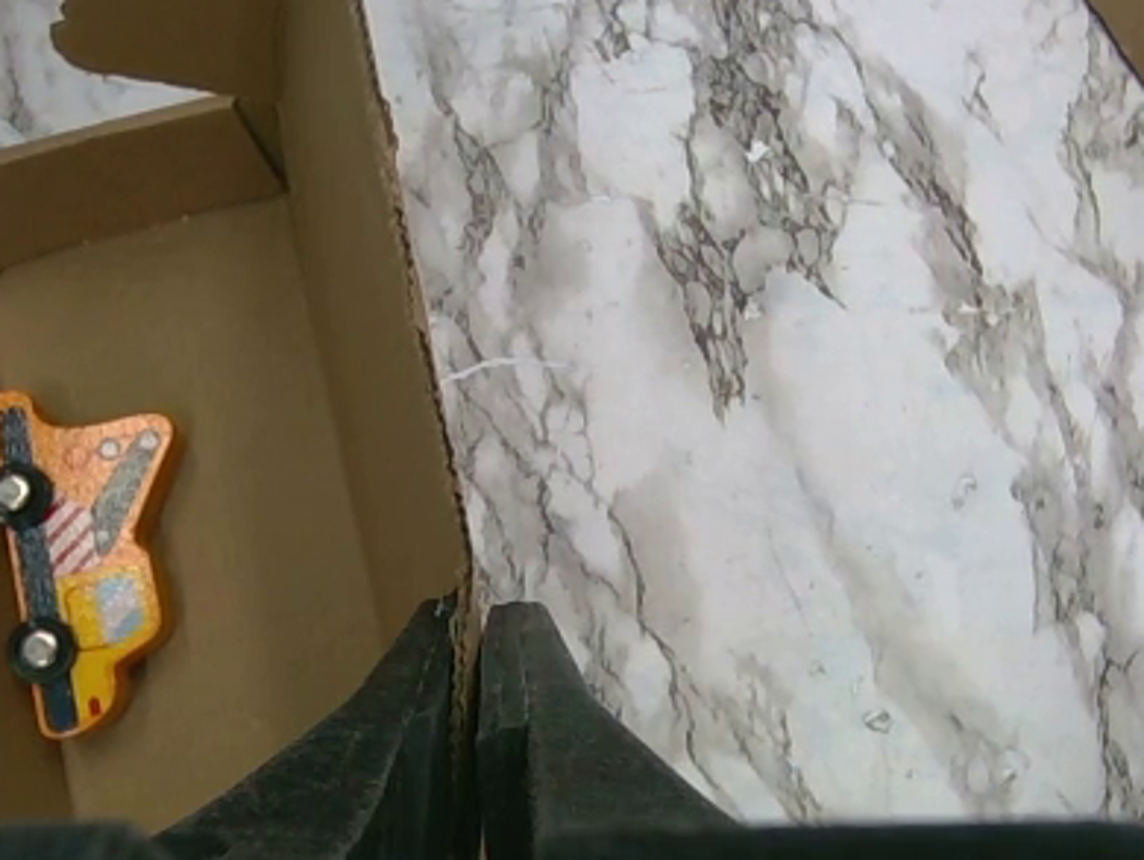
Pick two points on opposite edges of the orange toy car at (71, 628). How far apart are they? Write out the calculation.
Actual span ≈ 7.6 cm
Opposite edges: (68, 738), (79, 430)
Apparent span = √((79 - 68)² + (738 - 430)²) = 308 px
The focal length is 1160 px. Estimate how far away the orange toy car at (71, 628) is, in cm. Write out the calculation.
Distance from the camera = focal length × actual span / apparent span = 1160 × 7.6 / 308 = 28.6 cm
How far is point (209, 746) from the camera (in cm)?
29.9
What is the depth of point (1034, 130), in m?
0.399
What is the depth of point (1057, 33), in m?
0.410
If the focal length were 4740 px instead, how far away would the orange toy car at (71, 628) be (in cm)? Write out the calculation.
Distance from the camera = focal length × actual span / apparent span = 4740 × 7.6 / 308 = 117.0 cm
